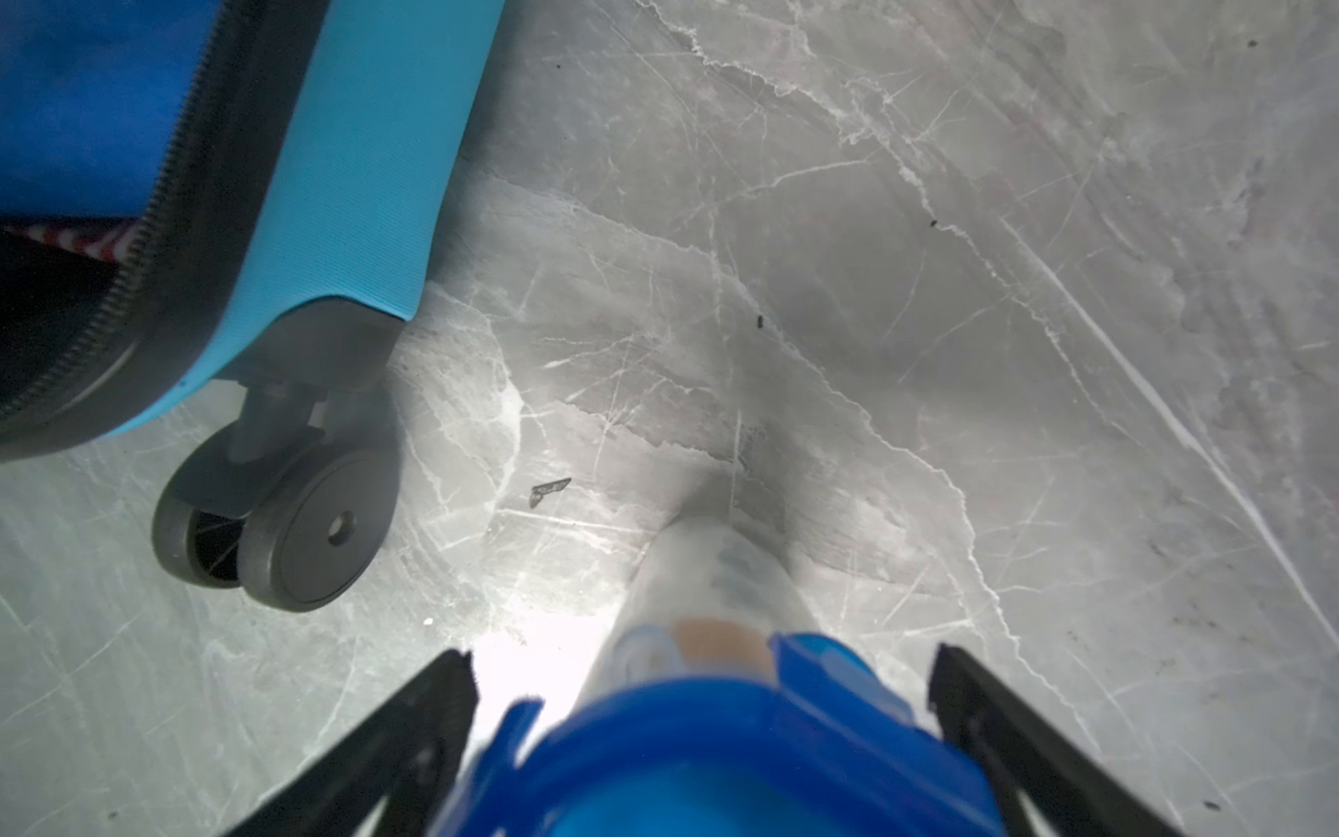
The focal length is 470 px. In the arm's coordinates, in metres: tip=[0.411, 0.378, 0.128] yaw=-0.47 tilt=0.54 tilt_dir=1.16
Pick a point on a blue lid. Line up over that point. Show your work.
Blue lid: pixel (918, 792)
Where the gripper would land: (702, 546)
Offset right in the picture ≈ 0.032 m
Offset up in the picture ≈ -0.001 m
Picture right, in the arm's axes = (cos(yaw), sin(yaw)) = (cos(-0.47), sin(-0.47)) = (0.892, -0.453)
Picture up, in the arm's axes = (-sin(yaw), cos(yaw)) = (0.453, 0.892)
Move = offset right × picture right + offset up × picture up = 0.032 × (0.892, -0.453) + (-0.001) × (0.453, 0.892) = (0.028, -0.015) m
New position = tip + move = (0.411, 0.378) + (0.028, -0.015) = (0.439, 0.363) m
Length of the move = √(0.028² + (-0.015)²) = 0.032 m
Lined up to begin with (within 0.02 m)? 0.032 ≥ 0.02, so no
